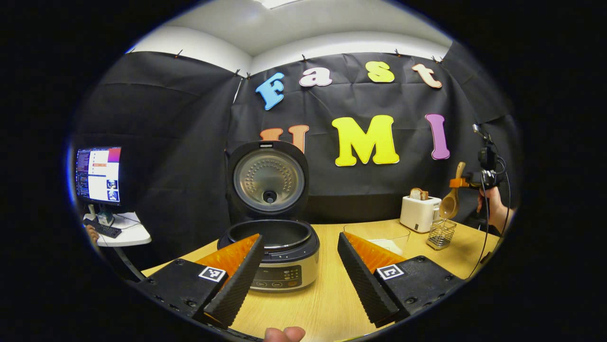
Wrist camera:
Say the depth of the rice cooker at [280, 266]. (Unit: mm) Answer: About 193 mm.
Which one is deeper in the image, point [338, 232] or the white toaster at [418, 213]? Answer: point [338, 232]
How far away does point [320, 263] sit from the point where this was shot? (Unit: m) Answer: Somewhere near 0.363 m.
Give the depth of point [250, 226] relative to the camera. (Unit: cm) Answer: Looks like 35.1 cm.
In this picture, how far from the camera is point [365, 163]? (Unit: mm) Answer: About 691 mm from the camera.
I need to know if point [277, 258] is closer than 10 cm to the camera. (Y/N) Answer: N.
